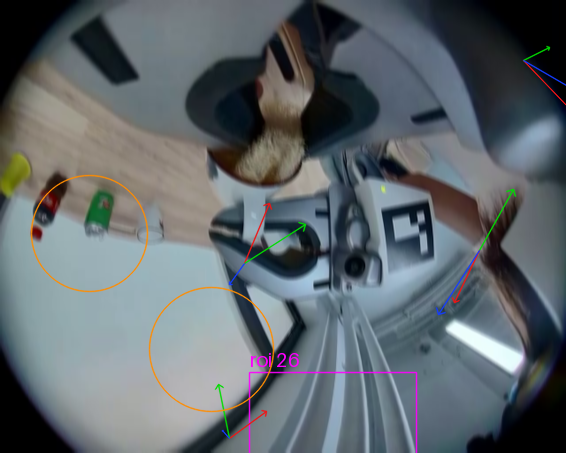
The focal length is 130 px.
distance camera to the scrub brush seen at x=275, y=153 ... 7.0 cm
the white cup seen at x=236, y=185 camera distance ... 9.9 cm
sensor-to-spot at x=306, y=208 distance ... 12.2 cm
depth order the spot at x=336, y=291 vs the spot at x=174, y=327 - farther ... The spot at x=174, y=327
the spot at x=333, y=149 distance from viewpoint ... 6.6 cm
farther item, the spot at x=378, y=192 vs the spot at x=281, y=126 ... The spot at x=378, y=192
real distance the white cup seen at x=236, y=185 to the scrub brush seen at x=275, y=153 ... 4.4 cm
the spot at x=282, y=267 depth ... 12.1 cm
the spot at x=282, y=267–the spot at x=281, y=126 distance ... 11.0 cm
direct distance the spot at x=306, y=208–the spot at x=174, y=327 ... 92.5 cm
